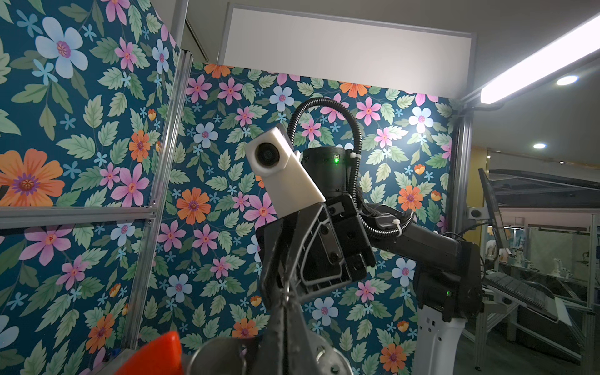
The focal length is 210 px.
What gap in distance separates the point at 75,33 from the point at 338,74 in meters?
0.746

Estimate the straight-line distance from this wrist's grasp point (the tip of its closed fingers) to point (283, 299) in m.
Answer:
0.009

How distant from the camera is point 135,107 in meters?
0.587

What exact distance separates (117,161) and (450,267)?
2.557ft

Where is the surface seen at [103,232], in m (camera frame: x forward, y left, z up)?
(0.549, 0.481, -0.103)

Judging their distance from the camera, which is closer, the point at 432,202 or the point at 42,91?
the point at 42,91

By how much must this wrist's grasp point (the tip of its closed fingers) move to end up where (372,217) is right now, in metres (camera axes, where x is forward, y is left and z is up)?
(0.184, -0.113, 0.017)

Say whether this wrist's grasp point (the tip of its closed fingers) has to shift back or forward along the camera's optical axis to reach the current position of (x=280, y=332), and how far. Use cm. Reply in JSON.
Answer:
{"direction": "back", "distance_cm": 2.2}

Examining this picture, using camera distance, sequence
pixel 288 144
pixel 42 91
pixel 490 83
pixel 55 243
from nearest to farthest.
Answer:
pixel 288 144 < pixel 42 91 < pixel 55 243 < pixel 490 83

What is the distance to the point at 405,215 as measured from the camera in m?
0.316

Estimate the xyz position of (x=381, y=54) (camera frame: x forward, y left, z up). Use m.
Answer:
(0.819, -0.367, 0.495)

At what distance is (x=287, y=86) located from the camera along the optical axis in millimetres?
769

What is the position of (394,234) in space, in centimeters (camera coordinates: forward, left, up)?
(27.7, -14.2, -5.5)

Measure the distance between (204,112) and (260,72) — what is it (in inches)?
9.82

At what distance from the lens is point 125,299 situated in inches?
26.02

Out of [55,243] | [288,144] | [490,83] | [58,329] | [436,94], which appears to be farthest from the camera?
[436,94]

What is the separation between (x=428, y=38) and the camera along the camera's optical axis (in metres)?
0.821

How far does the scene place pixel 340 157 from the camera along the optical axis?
0.267 m

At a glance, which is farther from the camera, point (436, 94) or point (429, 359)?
point (436, 94)

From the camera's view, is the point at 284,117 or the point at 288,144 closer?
the point at 288,144

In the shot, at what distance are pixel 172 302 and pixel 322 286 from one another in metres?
0.756

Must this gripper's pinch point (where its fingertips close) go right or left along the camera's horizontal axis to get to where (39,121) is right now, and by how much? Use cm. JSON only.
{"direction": "left", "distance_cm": 44.1}

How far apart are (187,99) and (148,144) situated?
0.715 ft

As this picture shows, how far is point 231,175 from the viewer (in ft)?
2.439

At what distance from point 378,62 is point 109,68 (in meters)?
0.860

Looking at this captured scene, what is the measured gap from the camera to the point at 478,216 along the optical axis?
0.674 m

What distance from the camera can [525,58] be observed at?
1.829 feet
